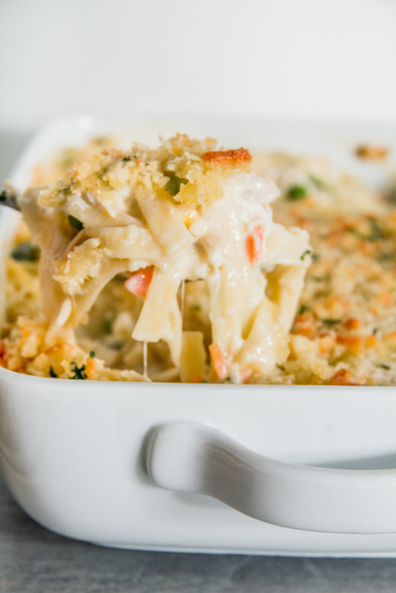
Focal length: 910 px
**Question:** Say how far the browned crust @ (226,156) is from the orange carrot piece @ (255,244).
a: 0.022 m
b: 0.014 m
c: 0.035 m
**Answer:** c

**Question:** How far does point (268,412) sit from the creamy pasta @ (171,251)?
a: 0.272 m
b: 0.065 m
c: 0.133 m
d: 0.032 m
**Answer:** b

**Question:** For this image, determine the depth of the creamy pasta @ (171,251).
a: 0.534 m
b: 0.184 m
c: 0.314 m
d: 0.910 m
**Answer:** c

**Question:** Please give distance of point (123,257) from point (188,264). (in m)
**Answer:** 0.026 m

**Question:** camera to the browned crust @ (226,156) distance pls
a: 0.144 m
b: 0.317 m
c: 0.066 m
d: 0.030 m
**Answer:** b

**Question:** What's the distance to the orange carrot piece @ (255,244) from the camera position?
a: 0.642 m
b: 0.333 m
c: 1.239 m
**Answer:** b

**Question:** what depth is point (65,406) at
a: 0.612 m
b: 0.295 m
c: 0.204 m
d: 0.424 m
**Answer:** b

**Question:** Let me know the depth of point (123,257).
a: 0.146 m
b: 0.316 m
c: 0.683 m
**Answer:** b

